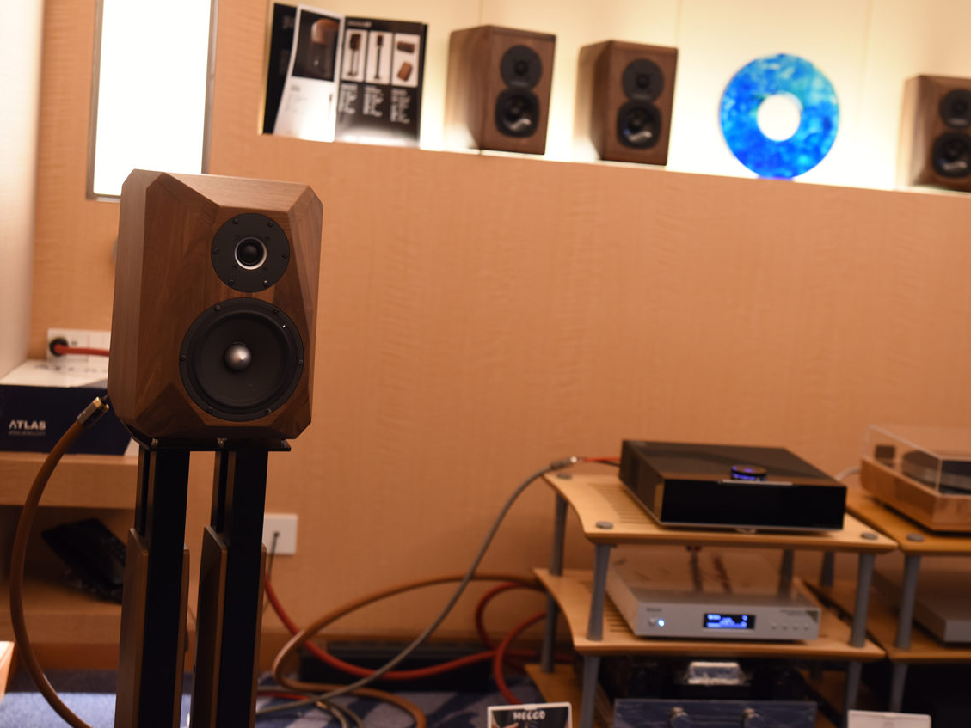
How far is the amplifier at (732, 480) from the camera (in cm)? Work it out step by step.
Opposite edges: (619, 478), (846, 490)
Physical size: about 44.8 cm
Apparent size = sqrt((846 - 619)^2 + (490 - 478)^2) = 227 px
Focal length: about 1370 px
Depth = focal length * physical size / apparent size = 1370 * 44.8 / 227 = 270.4 cm
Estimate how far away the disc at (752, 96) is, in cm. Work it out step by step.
Opposite edges: (780, 53), (780, 179)
Physical size: about 29.5 cm
Apparent size = 179 - 53 = 126 px
Depth = focal length * physical size / apparent size = 1370 * 29.5 / 126 = 320.8 cm
